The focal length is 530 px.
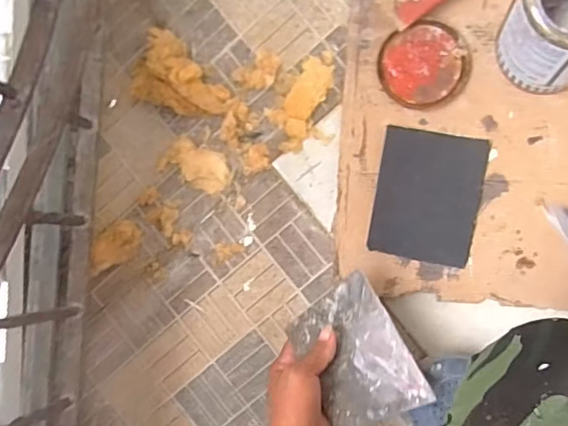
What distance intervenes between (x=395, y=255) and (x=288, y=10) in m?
0.306

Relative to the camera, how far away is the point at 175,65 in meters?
0.615

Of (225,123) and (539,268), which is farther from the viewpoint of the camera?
(225,123)

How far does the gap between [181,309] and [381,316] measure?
250 mm

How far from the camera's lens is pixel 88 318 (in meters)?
0.668

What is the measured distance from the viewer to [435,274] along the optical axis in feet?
1.869

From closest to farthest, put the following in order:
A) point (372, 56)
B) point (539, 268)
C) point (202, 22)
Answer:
point (539, 268), point (372, 56), point (202, 22)

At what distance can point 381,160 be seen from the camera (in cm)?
58.2

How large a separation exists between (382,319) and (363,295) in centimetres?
3.1

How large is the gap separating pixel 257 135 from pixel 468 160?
24.0cm

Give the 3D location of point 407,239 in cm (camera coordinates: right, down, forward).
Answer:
(13.8, 3.0, 57.3)

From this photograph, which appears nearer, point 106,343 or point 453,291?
point 453,291

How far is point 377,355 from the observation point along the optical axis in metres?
0.500

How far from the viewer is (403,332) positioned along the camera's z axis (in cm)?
57.3

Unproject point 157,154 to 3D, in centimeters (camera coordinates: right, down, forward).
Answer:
(-14.7, -6.6, 66.8)

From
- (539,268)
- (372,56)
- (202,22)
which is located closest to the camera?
(539,268)

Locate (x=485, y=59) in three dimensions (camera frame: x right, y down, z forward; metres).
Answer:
(0.219, -0.164, 0.577)

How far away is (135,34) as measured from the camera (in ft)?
2.237

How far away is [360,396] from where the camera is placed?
486 millimetres

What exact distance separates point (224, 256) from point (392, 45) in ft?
0.987

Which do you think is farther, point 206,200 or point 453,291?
point 206,200

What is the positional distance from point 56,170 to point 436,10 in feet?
1.548

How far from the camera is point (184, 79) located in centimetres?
61.6
